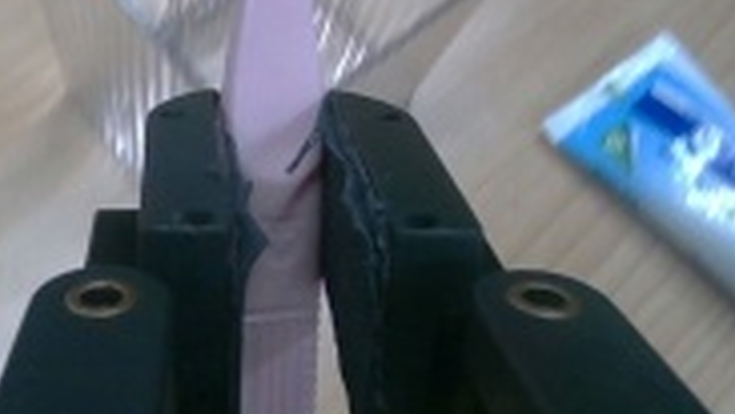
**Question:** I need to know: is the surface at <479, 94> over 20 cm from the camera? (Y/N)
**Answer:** Y

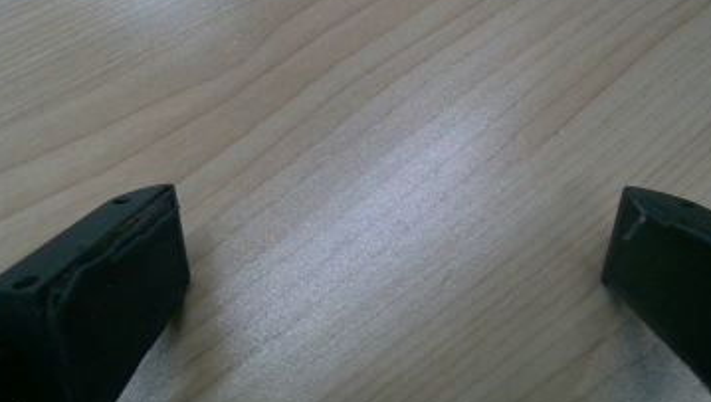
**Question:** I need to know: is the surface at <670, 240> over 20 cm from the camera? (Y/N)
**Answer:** N

